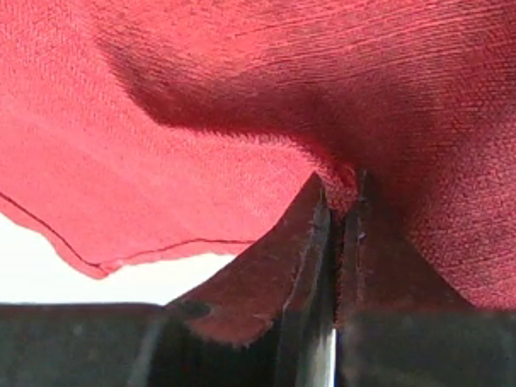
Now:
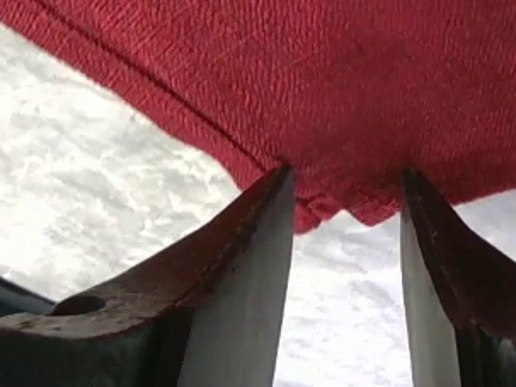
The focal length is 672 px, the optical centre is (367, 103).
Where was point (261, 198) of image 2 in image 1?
on the gripper
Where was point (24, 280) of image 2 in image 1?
out of view
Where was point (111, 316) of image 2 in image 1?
on the gripper
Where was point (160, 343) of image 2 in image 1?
on the gripper
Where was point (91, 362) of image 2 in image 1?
on the gripper
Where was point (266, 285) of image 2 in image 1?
on the gripper
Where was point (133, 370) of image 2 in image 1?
on the gripper
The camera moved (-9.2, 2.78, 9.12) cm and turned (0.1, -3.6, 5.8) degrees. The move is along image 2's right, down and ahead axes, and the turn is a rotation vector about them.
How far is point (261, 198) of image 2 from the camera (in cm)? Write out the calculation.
In image 1: it moves with the camera, so can't triangulate
Estimated depth ≈ 12.3 cm
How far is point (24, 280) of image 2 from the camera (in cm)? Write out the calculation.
In image 1: out of view, so can't triangulate
Estimated depth ≈ 21.7 cm
